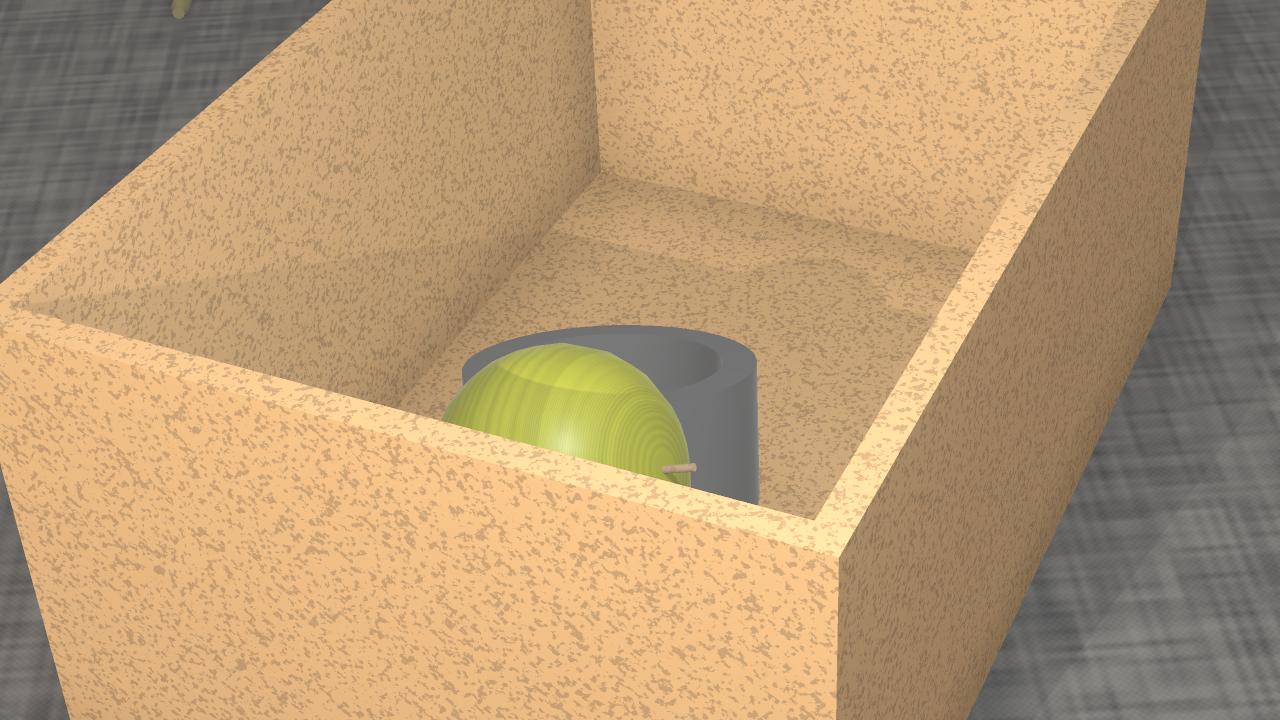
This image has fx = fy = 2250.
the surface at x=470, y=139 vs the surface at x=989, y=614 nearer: surface at x=989, y=614
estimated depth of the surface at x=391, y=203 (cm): 82
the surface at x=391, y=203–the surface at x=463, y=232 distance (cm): 6
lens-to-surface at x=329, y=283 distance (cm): 79
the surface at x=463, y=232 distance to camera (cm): 87
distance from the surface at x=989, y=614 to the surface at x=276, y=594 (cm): 23
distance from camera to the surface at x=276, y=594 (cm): 63
